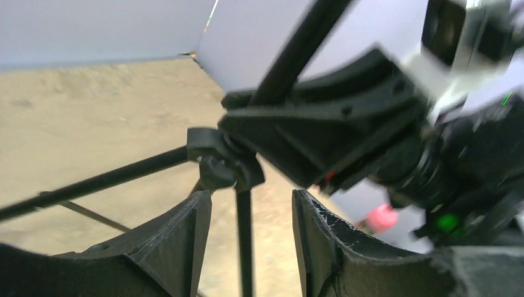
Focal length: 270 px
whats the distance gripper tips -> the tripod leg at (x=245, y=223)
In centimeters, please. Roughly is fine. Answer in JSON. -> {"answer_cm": 7}
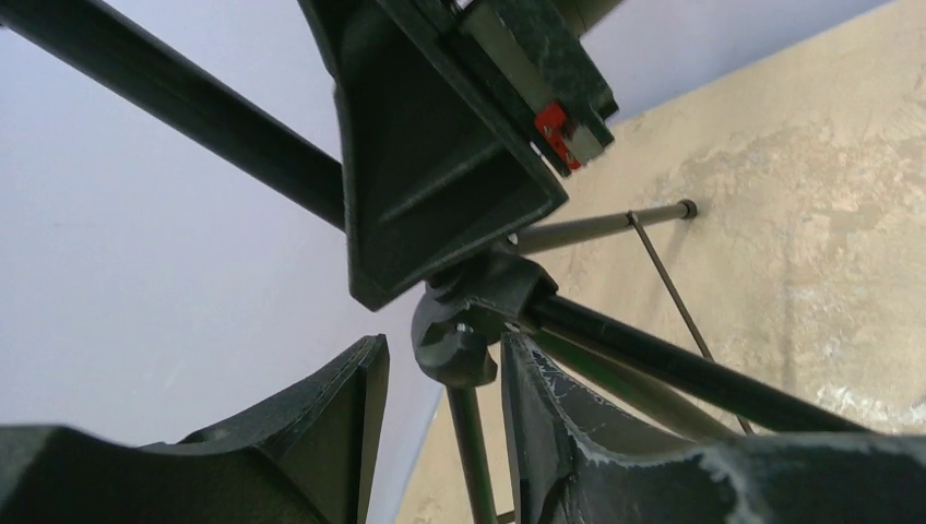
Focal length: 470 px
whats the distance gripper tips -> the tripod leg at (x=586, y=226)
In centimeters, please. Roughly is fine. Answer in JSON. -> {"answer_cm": 16}
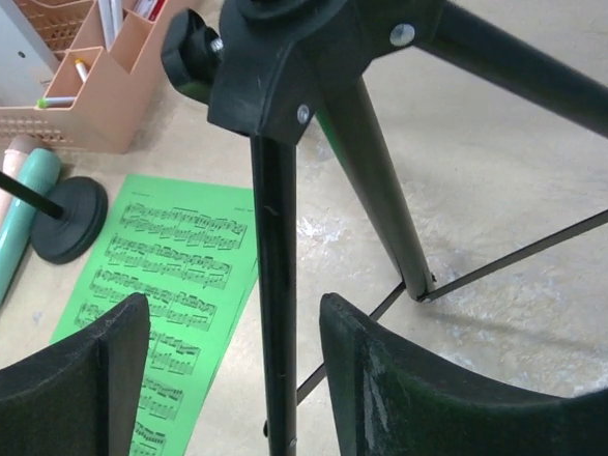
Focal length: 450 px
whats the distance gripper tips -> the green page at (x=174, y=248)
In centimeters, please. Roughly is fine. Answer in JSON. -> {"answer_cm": 31}
